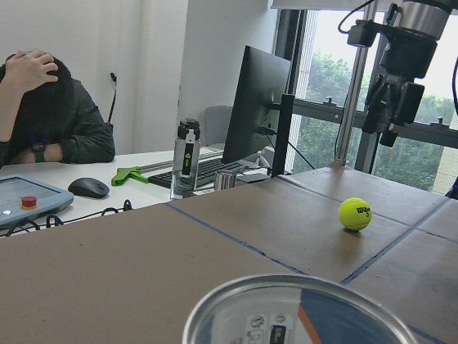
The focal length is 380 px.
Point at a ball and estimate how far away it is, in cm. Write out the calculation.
Location: (355, 214)
Edge pixels: (343, 202), (367, 226)
Apparent size = √((367 - 343)² + (226 - 202)²) = 34 px
Real size ≈ 6.7 cm
Depth = focal length × real size / apparent size = 380 × 6.7 / 34 = 74.9 cm
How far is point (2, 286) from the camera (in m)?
0.45
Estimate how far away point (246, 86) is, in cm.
102.1
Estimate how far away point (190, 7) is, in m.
2.22
